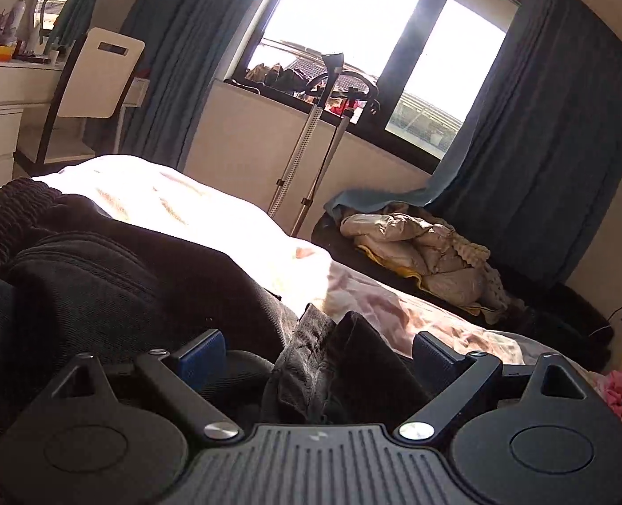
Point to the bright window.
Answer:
(349, 16)

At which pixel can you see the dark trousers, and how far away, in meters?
(336, 358), 0.282 meters

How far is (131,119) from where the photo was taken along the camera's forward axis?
4.934ft

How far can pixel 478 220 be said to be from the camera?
63.00 inches

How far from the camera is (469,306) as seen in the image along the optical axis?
3.928 ft

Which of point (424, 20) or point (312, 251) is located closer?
point (312, 251)

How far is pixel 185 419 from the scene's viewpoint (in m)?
0.064

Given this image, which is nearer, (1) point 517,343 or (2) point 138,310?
(2) point 138,310

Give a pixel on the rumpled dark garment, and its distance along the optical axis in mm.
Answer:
(101, 278), 165 mm

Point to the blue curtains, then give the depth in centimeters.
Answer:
(545, 105), 131.7 centimeters

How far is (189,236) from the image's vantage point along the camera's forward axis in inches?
15.70

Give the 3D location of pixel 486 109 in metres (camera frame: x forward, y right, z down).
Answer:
(1.372, 0.862, -0.707)

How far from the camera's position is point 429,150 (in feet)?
5.518

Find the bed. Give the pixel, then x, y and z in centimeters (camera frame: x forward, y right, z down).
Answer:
(216,212), at (46.3, -13.6, -5.8)

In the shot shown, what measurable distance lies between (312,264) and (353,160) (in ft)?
4.158

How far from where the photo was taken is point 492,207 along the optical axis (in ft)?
5.134

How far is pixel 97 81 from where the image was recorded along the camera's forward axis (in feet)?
2.950

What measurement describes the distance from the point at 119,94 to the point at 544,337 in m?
1.918

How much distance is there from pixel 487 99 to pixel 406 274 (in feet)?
3.264

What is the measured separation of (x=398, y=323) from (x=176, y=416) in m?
0.463

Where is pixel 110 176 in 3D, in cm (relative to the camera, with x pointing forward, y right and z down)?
(41.5, -29.4, -11.1)
